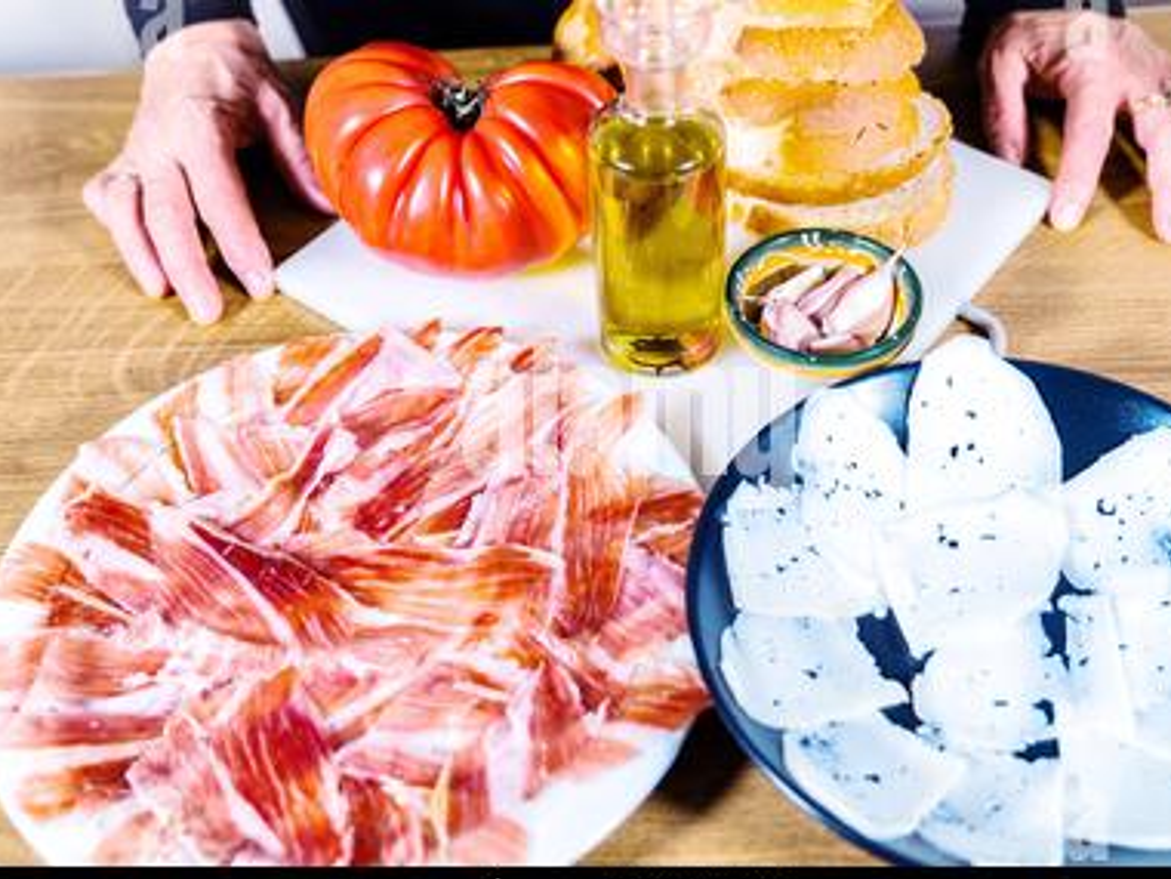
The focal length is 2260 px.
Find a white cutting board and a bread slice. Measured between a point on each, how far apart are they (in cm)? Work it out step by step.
White cutting board: at (685, 396), depth: about 89.6 cm
Bread slice: at (864, 214), depth: about 93.2 cm
Offset across the image: about 10.7 cm
Depth offset = 93.2 - 89.6 = 3.6 cm
Straight-line distance = sqrt(offset across the image^2 + depth offset^2) = sqrt(10.7^2 + 3.6^2) = 11.3 cm
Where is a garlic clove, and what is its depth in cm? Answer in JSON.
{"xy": [864, 306], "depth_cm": 87.6}
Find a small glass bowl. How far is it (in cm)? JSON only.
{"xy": [821, 248], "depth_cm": 90.3}
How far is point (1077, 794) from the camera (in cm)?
73.7
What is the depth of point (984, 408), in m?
0.824
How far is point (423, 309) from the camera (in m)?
0.937
